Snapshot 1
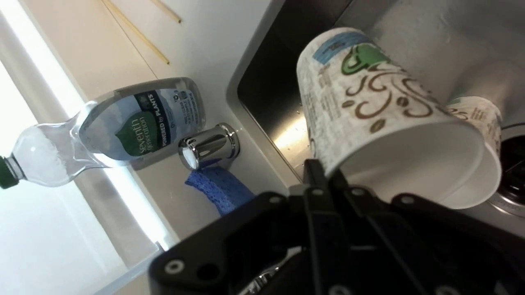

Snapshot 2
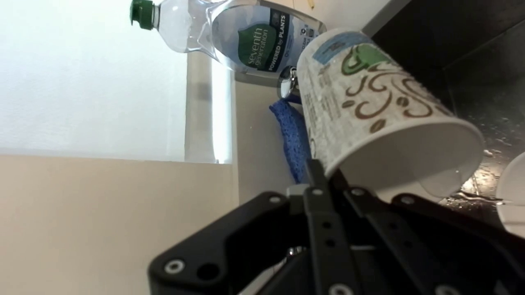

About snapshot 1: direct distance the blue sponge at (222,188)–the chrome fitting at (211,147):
51 mm
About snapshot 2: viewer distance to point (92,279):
294 mm
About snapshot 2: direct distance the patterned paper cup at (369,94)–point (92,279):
306 mm
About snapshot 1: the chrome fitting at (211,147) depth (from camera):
356 mm
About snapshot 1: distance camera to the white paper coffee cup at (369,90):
148 mm
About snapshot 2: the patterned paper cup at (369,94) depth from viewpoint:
146 mm
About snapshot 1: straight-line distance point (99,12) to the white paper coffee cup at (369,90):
482 mm
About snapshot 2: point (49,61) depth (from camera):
426 mm
